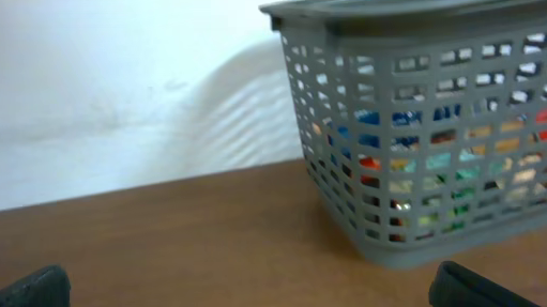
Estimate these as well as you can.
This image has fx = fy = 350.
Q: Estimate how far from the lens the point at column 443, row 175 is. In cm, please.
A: The point at column 443, row 175 sits about 32.8 cm away.
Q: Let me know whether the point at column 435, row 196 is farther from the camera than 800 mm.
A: Nope
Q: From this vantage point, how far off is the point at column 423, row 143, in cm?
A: Somewhere near 29.6 cm.
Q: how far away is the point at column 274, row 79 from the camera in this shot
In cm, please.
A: Close to 59.9 cm.
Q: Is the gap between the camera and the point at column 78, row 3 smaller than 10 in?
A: Nope
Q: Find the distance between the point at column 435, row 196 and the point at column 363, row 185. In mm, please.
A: My estimate is 70 mm.
